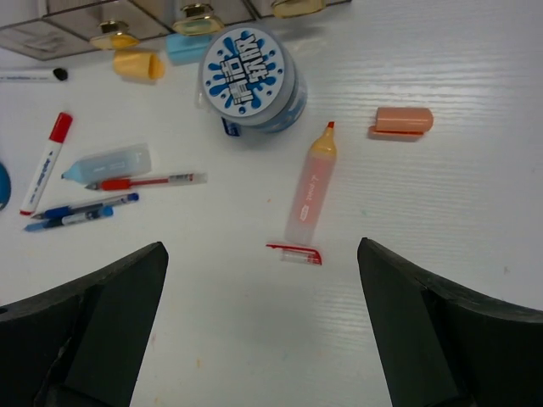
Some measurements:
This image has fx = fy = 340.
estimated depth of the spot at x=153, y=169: 324 mm
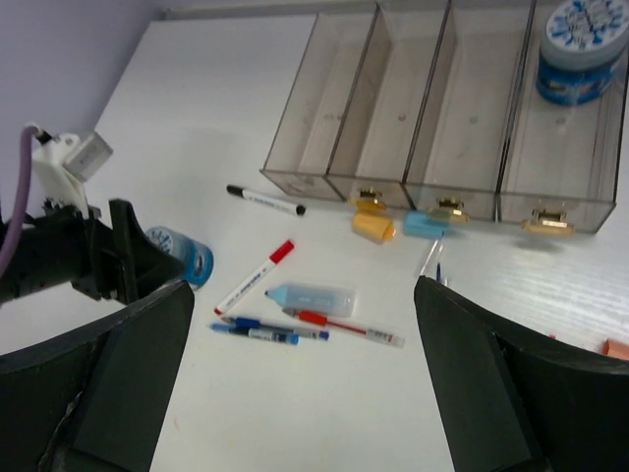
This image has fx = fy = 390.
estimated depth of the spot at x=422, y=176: 399 mm
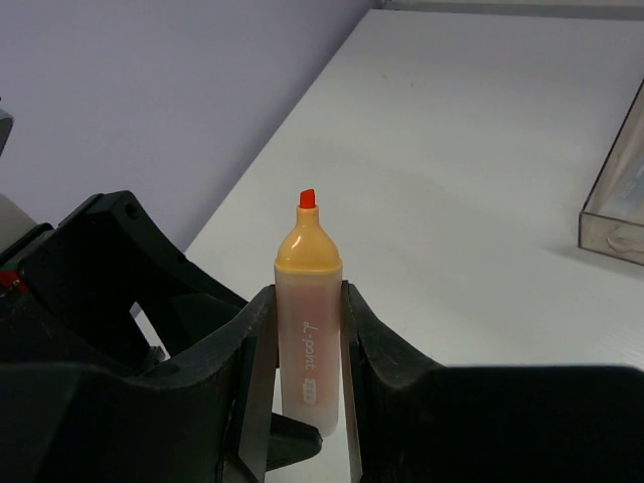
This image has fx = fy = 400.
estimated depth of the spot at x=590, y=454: 30 mm
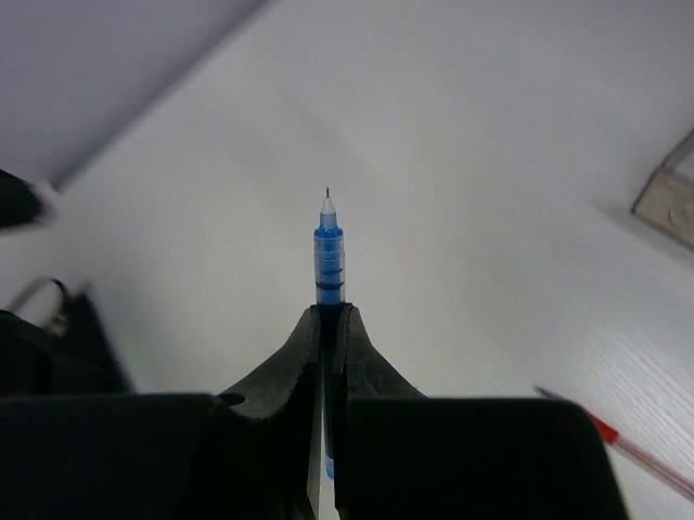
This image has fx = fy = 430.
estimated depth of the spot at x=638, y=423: 275 mm
